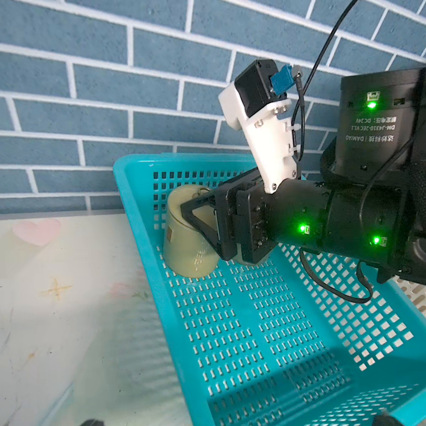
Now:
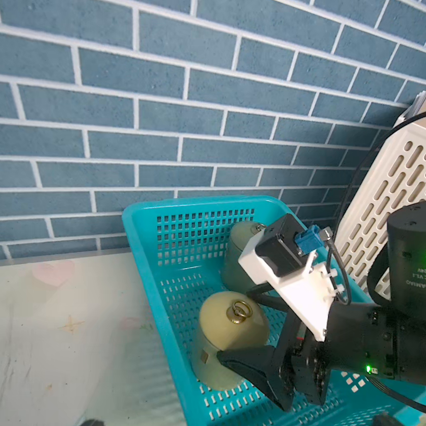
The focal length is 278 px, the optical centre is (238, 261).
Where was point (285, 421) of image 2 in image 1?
[288, 399]
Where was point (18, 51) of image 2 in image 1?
out of view
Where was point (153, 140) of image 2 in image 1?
[150, 82]
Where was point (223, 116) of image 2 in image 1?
[231, 58]
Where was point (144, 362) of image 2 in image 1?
[138, 331]
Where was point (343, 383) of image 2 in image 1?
[351, 360]
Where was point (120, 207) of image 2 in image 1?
[112, 160]
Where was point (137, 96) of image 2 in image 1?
[132, 23]
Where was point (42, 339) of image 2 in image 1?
[24, 303]
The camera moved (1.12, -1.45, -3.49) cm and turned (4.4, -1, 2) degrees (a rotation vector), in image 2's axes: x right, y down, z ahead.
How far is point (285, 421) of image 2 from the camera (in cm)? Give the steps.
In image 1: (288, 399)
Lens distortion: small, but non-square pixels can throw off triangulation
Depth by eye ≈ 33.2 cm
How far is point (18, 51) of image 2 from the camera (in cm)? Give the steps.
In image 1: out of view, so can't triangulate
Depth by eye ≈ 28.1 cm
